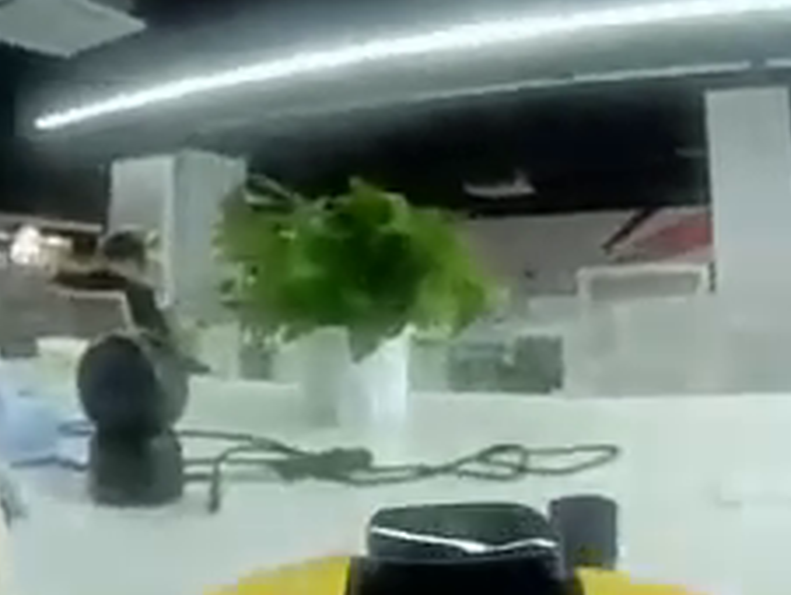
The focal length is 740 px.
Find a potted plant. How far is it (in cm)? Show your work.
Position in the image: (358, 271)
Edge pixels: (275, 337), (444, 213)
Span in pixels = √((444 − 275)² + (337 − 213)²) = 210 px
Physical span ≈ 26.3 cm
Depth = focal length × physical span ÷ span in pixels = 740 × 26.3 ÷ 210 = 92.7 cm
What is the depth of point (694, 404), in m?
1.092
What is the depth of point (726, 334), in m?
1.419
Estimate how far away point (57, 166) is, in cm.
463.2
